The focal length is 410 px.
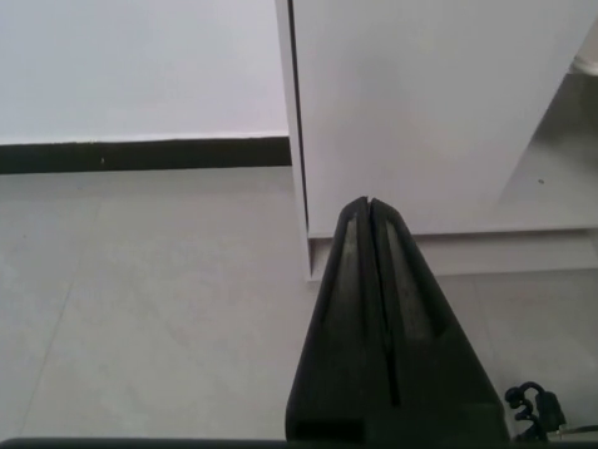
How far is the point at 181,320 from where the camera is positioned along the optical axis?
1.956ft

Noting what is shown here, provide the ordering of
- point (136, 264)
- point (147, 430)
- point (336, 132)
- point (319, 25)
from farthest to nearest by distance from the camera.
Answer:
1. point (136, 264)
2. point (147, 430)
3. point (336, 132)
4. point (319, 25)

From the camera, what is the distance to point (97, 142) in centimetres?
70.9

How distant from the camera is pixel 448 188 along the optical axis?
1.440 feet

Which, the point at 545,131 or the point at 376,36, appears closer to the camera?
the point at 376,36

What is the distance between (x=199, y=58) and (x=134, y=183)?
0.26 metres

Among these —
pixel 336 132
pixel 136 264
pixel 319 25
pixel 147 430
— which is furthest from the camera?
pixel 136 264

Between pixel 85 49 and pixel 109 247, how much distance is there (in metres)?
0.29

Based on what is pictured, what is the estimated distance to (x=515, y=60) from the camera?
317 mm

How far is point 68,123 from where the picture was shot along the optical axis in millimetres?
686

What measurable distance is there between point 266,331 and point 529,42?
18.19 inches

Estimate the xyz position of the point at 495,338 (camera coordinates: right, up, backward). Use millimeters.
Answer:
(278, -161, -551)

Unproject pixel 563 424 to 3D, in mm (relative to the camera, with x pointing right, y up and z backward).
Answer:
(331, -251, -475)

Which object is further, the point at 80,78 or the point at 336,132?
the point at 80,78

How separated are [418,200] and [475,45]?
0.18m

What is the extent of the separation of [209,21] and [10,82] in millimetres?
316

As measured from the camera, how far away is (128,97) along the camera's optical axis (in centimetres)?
64.7

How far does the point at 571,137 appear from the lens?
561 mm

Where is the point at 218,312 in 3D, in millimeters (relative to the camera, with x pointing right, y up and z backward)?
(-115, -128, -600)

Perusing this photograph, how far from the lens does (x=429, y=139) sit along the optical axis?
38.3cm

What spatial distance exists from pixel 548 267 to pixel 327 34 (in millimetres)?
514

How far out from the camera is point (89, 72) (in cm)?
61.5
